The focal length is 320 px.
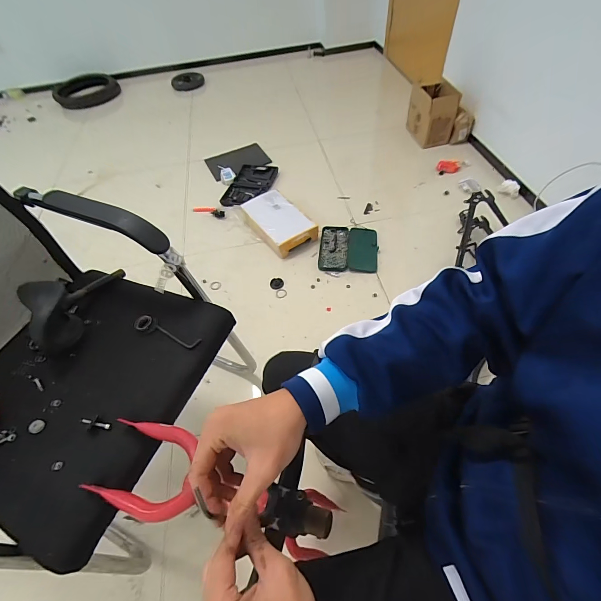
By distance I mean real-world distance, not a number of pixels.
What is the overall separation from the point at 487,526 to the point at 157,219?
176.0 cm

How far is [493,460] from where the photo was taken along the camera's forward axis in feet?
1.157

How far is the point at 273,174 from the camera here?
66.16 inches

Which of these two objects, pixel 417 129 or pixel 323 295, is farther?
pixel 417 129

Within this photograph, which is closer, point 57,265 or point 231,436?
point 231,436

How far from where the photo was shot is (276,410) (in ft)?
0.946

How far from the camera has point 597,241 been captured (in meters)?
0.214

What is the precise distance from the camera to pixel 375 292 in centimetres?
124.6

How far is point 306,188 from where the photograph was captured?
158.7 cm

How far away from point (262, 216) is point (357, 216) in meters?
0.478

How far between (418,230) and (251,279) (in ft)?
2.577

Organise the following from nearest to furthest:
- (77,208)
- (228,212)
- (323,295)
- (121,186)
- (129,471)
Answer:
1. (129,471)
2. (77,208)
3. (323,295)
4. (228,212)
5. (121,186)

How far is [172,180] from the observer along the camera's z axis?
173.5 centimetres

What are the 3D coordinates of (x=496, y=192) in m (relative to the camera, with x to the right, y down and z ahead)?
(0.936, -0.518, 1.545)

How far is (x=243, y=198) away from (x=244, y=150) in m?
0.367

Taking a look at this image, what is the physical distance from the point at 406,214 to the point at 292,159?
682 millimetres

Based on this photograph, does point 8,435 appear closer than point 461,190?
Yes

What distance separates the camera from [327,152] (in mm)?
1704

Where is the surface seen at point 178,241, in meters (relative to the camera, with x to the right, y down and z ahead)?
(-0.586, -0.281, 1.549)

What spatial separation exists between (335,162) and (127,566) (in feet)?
5.551

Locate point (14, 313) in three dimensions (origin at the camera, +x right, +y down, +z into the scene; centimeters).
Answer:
(-63.7, 3.0, 72.0)

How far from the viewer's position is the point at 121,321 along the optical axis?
0.682 metres

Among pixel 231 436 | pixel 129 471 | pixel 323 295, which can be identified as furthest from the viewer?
pixel 323 295
